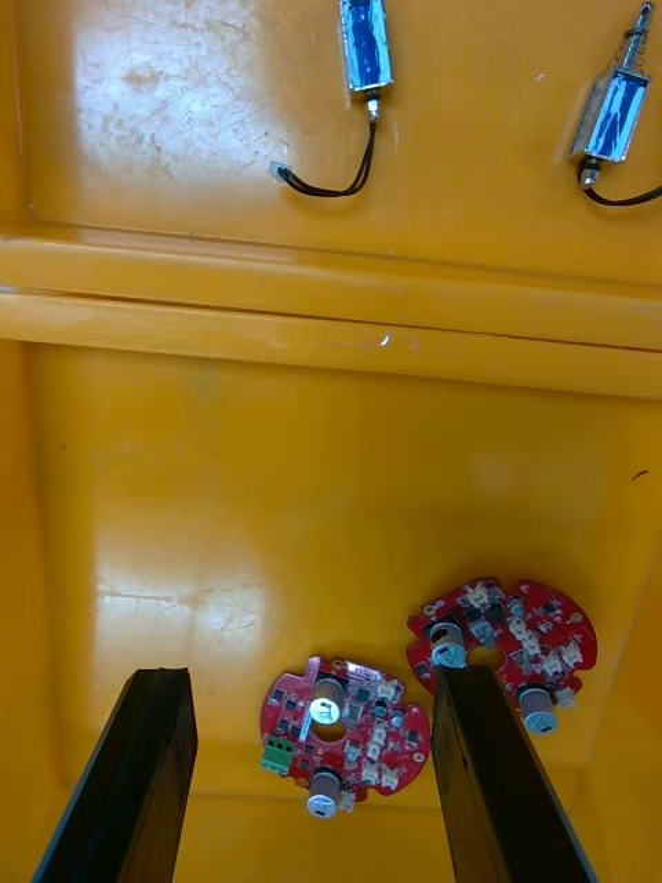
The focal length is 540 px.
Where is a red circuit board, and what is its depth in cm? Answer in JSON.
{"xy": [371, 707], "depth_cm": 27.9}
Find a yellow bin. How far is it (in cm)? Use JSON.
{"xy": [214, 415], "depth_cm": 24.4}
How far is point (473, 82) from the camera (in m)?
0.204
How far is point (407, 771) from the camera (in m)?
0.289
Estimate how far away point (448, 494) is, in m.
0.255
